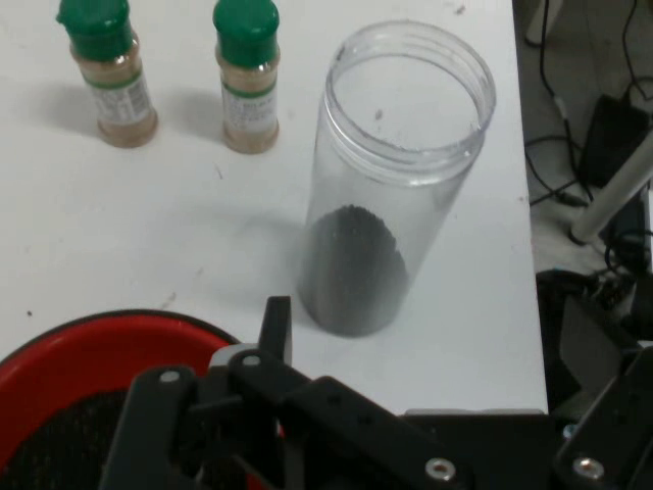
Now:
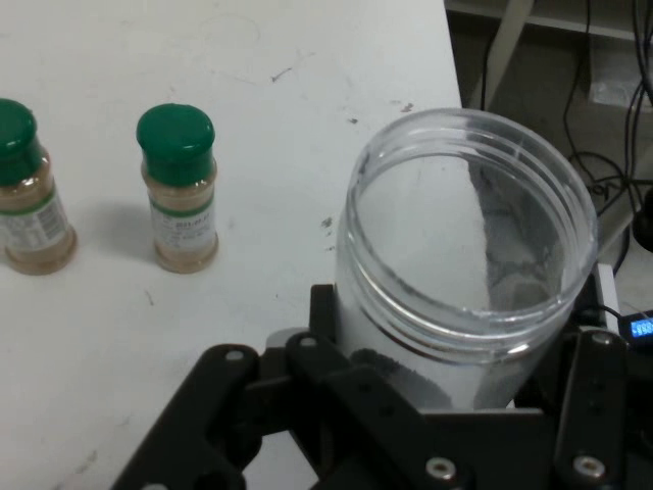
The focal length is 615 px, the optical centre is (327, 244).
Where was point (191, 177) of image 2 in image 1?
[257, 59]
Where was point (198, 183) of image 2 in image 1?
[263, 66]
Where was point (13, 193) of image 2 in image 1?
[108, 68]
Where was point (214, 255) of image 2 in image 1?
[274, 140]
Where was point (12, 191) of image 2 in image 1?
[108, 66]
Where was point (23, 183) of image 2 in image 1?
[116, 59]
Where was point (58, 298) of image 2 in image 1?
[142, 168]
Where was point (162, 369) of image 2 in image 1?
[229, 231]
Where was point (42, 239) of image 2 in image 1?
[130, 114]
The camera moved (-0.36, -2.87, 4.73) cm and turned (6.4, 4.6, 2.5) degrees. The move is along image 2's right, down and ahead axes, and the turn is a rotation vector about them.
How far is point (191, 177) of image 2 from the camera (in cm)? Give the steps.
In image 1: (257, 59)
Lens distortion: small
With the camera's turn undone = (257, 59) rotated by (-6.4, -4.6, -2.5) degrees = (202, 134)
Disparity in y = 134 − 177 = -43 px
Pixels from centre = 134 − 244 = -110 px
Depth = (focal length × move down − pixels from centre × move ahead) / disparity = (615 × (-2.87) − (-110) × 4.73) / (-43) = (-1765.05 − (-520.3)) / (-43) = -1244.75 / (-43) = 28.9 cm
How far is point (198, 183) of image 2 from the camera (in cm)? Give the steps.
In image 1: (263, 66)
Lens distortion: small
With the camera's turn undone = (263, 66) rotated by (-6.4, -4.6, -2.5) degrees = (209, 141)
Disparity in y = 141 − 183 = -42 px
Pixels from centre = 141 − 244 = -103 px
Depth = (focal length × move down − pixels from centre × move ahead) / disparity = (615 × (-2.87) − (-103) × 4.73) / (-42) = (-1765.05 − (-487.19)) / (-42) = -1277.86 / (-42) = 30.4 cm
